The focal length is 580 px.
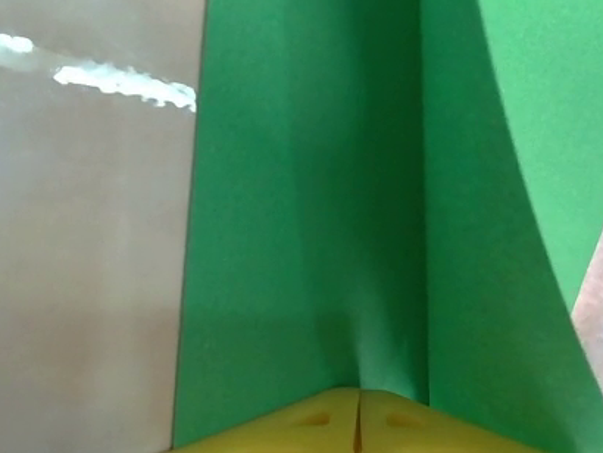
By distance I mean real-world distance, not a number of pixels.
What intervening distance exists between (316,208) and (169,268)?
2.1 cm

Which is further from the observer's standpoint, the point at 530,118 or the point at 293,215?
the point at 530,118

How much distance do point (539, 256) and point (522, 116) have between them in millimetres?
39

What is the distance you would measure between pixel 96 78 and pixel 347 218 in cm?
3.8

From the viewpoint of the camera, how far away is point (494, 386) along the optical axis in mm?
76

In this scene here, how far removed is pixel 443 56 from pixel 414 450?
0.048 meters

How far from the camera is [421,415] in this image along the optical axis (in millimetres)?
79

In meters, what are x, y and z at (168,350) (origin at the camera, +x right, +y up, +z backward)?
(-0.015, -0.014, -0.067)

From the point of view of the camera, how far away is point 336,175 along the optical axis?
74 millimetres

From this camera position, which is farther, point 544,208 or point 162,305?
point 544,208

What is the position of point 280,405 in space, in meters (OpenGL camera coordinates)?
(-0.003, -0.025, -0.082)

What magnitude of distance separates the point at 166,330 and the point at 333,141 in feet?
0.097

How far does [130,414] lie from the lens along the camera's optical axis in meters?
0.067

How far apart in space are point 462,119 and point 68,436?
56 mm

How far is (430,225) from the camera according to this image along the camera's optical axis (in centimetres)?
8.1

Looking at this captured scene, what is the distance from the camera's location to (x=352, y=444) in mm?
72

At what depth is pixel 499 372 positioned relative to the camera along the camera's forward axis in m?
0.075

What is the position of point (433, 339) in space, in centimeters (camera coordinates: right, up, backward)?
(2.1, -1.7, -8.9)

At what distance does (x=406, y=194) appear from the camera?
85mm

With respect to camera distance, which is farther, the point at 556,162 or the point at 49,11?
the point at 556,162

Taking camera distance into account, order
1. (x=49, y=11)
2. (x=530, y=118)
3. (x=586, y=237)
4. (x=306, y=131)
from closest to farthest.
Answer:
(x=49, y=11) → (x=306, y=131) → (x=530, y=118) → (x=586, y=237)

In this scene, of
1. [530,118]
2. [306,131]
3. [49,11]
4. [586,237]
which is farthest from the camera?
[586,237]

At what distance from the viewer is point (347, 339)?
0.285ft
